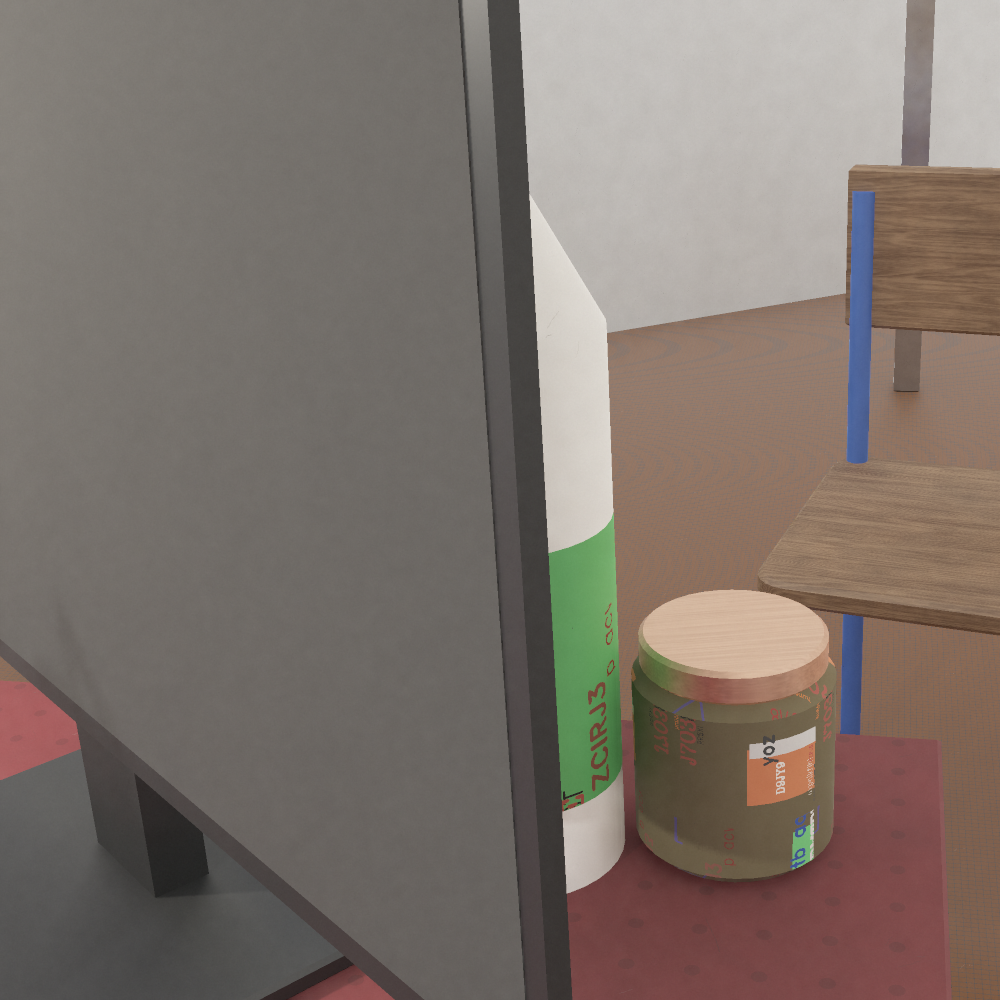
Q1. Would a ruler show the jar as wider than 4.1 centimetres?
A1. Yes

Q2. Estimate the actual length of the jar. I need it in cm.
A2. 12.2

